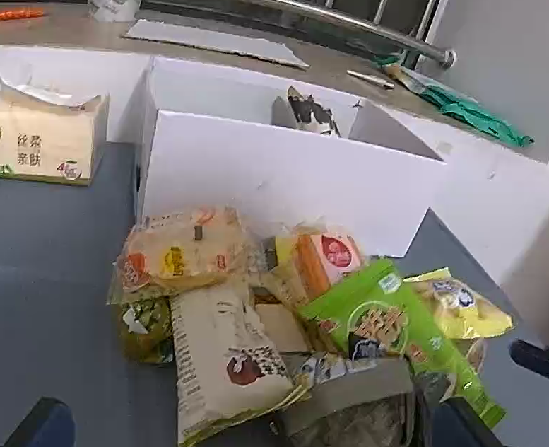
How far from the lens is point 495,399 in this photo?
31.0cm

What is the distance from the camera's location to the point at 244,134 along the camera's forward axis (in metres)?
0.329

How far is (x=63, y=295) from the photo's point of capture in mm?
278

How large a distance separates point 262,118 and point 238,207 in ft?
0.677

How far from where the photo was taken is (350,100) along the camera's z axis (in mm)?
560

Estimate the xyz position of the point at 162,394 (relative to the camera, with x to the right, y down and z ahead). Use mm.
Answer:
(-66, 100, 238)

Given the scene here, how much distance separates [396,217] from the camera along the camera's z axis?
42.5cm

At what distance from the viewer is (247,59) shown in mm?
572

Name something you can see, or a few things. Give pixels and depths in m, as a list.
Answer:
- tissue pack [38,136]: 0.364 m
- long beige packet [225,358]: 0.215 m
- grey-wrapped packet [349,422]: 0.208 m
- orange-white packet [186,256]: 0.256 m
- green bag [388,327]: 0.268 m
- yellow bag [465,305]: 0.312 m

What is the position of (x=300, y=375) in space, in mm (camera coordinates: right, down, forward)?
(15, 83, 229)

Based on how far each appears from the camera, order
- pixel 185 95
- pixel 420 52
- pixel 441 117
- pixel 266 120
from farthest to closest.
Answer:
pixel 420 52 > pixel 441 117 > pixel 266 120 > pixel 185 95

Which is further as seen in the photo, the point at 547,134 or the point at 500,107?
the point at 500,107

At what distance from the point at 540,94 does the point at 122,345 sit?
0.883 meters

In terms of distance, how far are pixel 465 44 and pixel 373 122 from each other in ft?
2.141

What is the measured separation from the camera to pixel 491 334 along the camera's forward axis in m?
0.310

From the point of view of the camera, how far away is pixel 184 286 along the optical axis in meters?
0.250

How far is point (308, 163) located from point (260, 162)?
0.041 meters

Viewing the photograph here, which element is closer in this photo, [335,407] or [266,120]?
[335,407]
